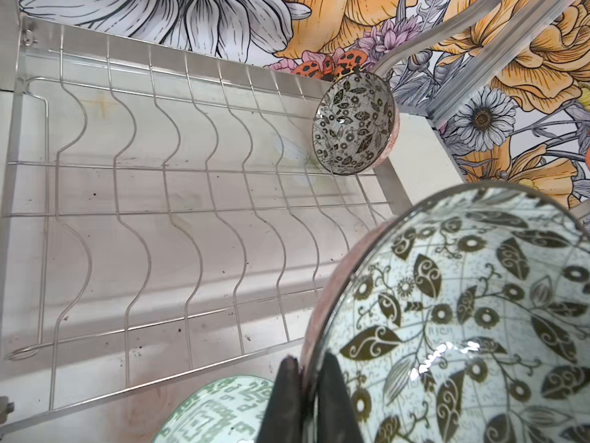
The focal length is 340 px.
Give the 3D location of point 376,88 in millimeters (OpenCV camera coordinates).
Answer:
(96, -148, 385)

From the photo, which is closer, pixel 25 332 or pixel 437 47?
pixel 25 332

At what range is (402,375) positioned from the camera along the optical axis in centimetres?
14.6

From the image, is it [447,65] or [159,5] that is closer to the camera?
[159,5]

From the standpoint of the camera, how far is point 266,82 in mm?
400

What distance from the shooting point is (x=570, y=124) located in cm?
54.7

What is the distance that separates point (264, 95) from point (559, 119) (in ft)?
1.73

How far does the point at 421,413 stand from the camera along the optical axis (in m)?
0.14

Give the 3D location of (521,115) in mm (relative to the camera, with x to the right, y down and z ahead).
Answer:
(429, -188, 608)

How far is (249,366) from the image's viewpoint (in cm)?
30.1

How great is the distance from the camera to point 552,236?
0.11 metres

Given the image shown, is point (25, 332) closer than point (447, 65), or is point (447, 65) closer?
point (25, 332)

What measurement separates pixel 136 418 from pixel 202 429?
0.04m

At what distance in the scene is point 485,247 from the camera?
5.18 inches

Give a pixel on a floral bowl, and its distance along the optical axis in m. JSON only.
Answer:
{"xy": [466, 348], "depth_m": 0.146}

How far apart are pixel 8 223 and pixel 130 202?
0.09 metres

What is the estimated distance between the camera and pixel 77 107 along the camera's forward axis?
332mm

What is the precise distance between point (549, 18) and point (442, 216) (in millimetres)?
671
